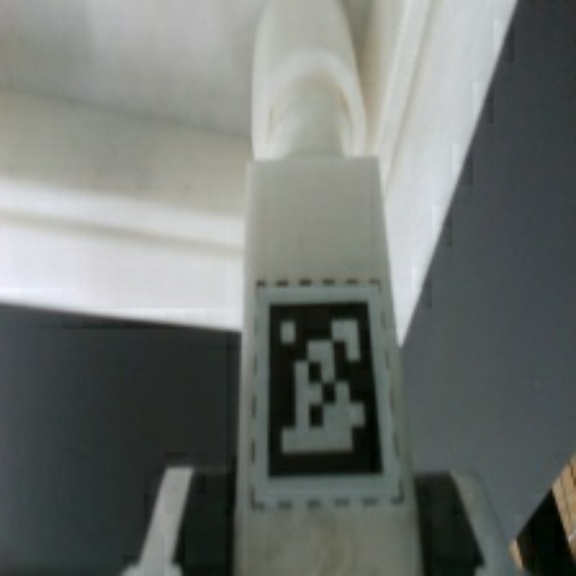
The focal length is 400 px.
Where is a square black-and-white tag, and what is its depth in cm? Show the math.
Position in the image: (325, 428)
Opposite edges: (258, 396), (387, 396)
Size in pixels = 387 - 258 = 129 px
True size ≈ 2.2 cm
Depth = focal length × true size / size in pixels = 400 × 2.2 / 129 = 6.8 cm
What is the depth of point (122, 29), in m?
0.129
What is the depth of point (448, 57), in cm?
11.1
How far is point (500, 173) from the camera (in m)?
0.166
